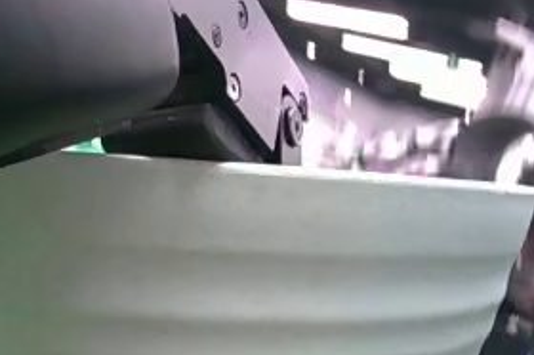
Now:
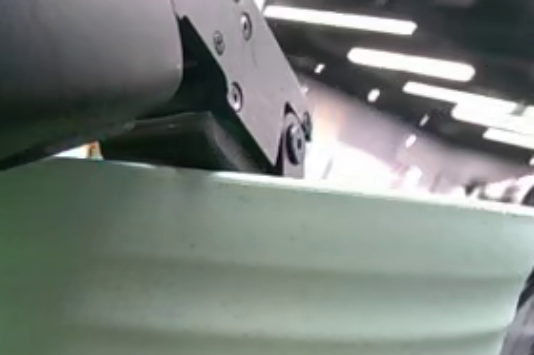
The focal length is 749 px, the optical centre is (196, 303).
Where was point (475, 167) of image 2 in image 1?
[409, 121]
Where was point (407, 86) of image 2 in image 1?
[344, 43]
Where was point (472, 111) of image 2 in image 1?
[407, 68]
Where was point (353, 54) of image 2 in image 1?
[291, 8]
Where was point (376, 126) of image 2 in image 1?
[313, 80]
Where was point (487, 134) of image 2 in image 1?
[423, 92]
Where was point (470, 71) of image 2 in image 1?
[404, 25]
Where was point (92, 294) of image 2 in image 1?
moved
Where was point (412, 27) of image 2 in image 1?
out of view
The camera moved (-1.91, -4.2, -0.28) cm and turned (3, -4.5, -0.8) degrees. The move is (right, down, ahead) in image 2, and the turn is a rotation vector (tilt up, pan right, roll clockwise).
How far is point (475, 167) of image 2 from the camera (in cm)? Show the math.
In image 1: (409, 121)
Lens distortion: small
With the camera's turn undone = (409, 121) rotated by (-3, 4.5, 0.8) degrees = (474, 161)
Disparity in y = 161 − 167 = -6 px, too small to triangulate
Depth by eye ≈ 616.1 cm
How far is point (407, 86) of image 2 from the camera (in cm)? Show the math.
In image 1: (344, 43)
Lens distortion: small
With the camera's turn undone = (344, 43) rotated by (-3, 4.5, 0.8) degrees = (407, 84)
Disparity in y = 84 − 86 = -2 px, too small to triangulate
Depth by eye ≈ 610.9 cm
